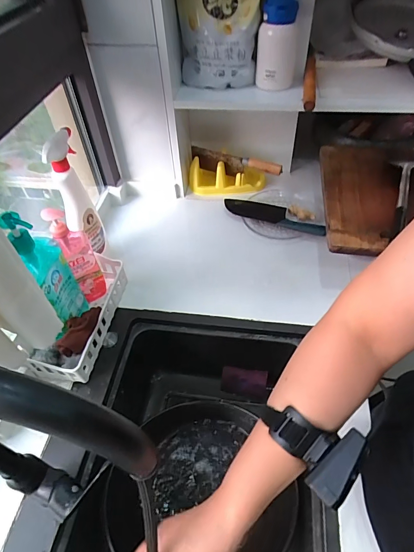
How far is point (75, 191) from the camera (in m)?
0.711
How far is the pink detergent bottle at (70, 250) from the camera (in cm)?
70.5
